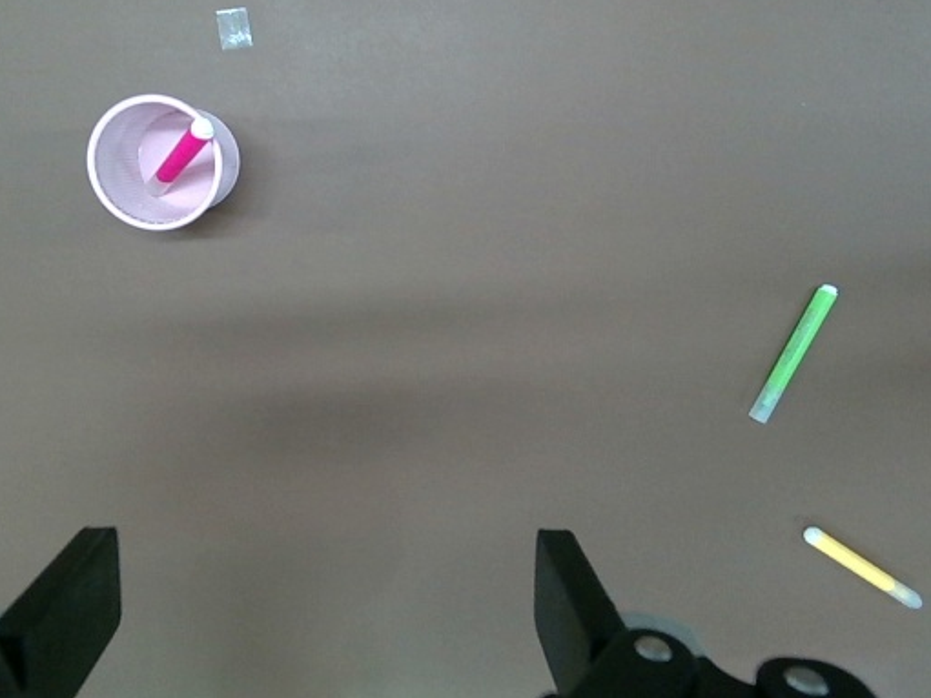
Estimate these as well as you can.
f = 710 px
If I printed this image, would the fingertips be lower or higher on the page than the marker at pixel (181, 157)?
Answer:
In the image, the fingertips appear lower than the marker at pixel (181, 157).
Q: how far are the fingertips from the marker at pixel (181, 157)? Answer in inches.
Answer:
15.6 inches from the fingertips.
